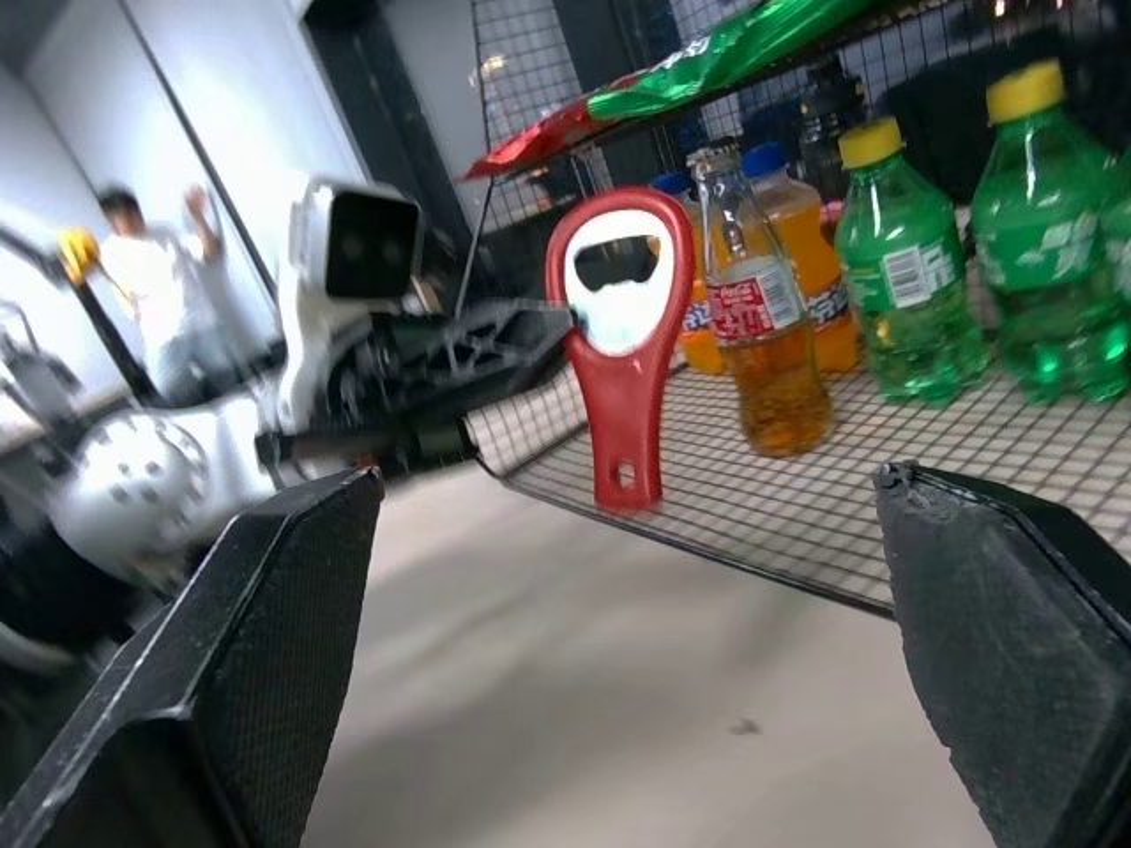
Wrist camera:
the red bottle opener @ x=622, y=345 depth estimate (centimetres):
20
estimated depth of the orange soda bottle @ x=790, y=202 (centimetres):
43
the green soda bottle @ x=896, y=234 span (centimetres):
15
